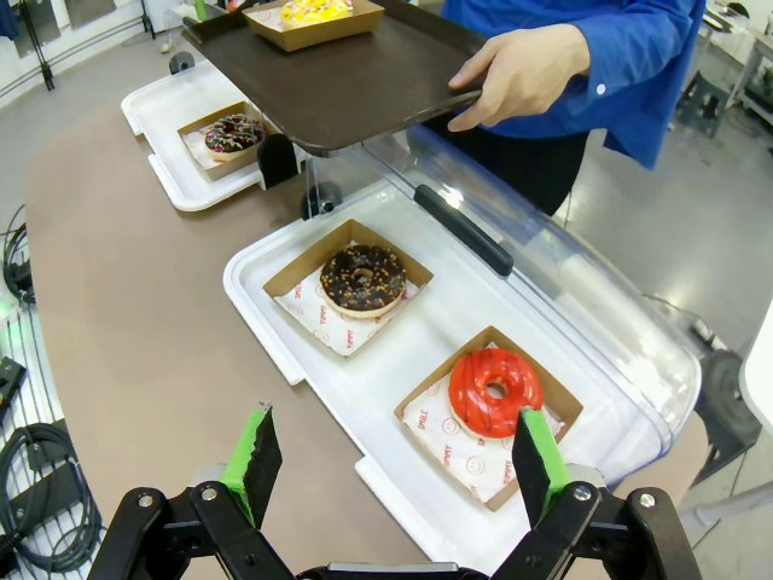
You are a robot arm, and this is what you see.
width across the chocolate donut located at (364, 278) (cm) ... 9
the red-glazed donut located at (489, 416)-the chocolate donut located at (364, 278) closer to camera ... red-glazed donut
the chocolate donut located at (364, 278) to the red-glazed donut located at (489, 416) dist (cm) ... 20
